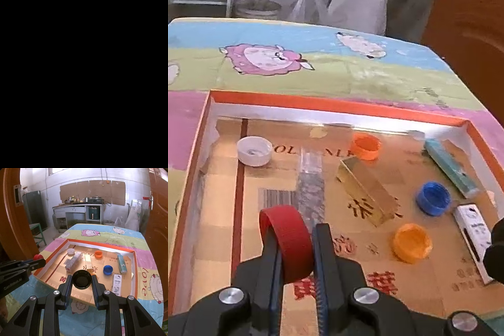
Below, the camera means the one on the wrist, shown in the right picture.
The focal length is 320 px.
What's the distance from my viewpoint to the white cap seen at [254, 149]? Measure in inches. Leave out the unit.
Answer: 10.7
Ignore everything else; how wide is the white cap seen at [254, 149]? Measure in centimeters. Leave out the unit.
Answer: 3.1
